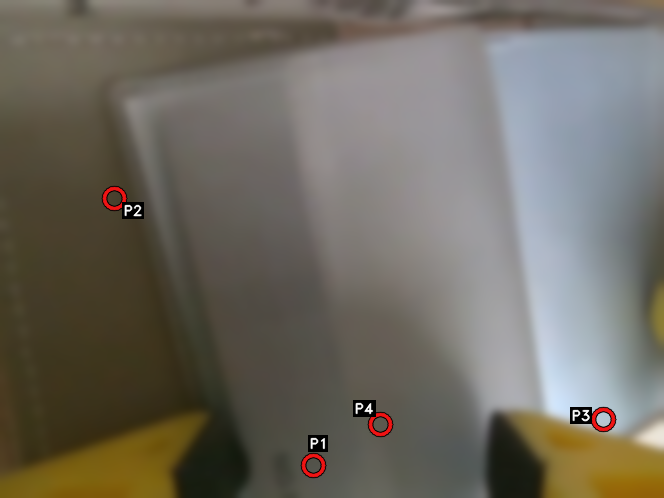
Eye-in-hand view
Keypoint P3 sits 14.0 cm from the camera.
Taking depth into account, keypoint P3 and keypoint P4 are 6.9 cm apart.
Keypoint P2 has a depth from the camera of 9.0 cm.
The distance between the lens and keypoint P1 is 9.8 cm.
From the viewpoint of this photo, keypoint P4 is 10.2 cm away.
